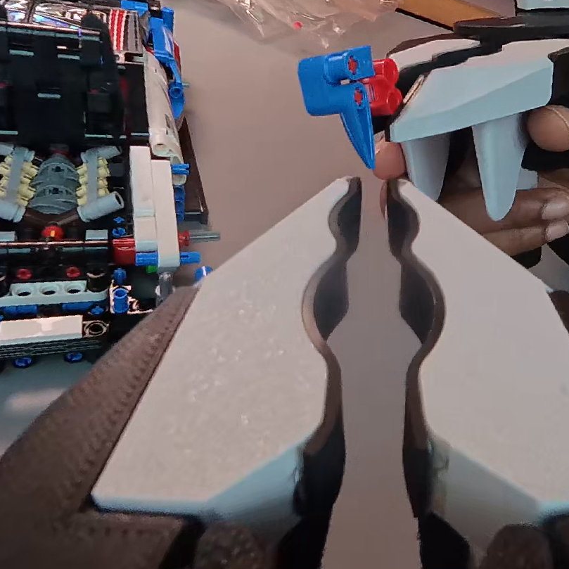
depth reading for the point at 64,329 (metres): 0.208
lens-to-partly built race car model seen at 45,169 distance (metres): 0.260
farthest of the point at 13,503 and the point at 83,147: point at 83,147
the point at 133,367 depth estimate (metres): 0.087
